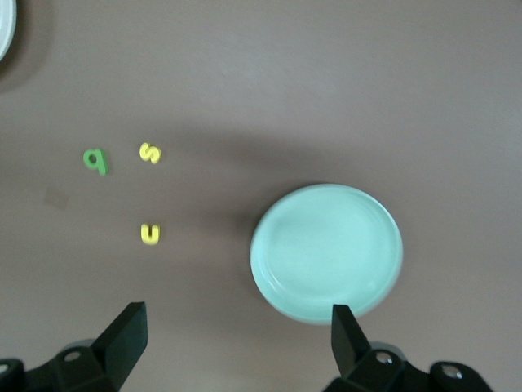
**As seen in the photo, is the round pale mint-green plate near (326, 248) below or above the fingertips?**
Above

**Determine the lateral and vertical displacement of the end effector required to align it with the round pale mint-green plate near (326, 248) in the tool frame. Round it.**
Right 10 centimeters; down 4 centimeters

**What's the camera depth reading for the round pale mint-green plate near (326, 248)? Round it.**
About 43 centimeters

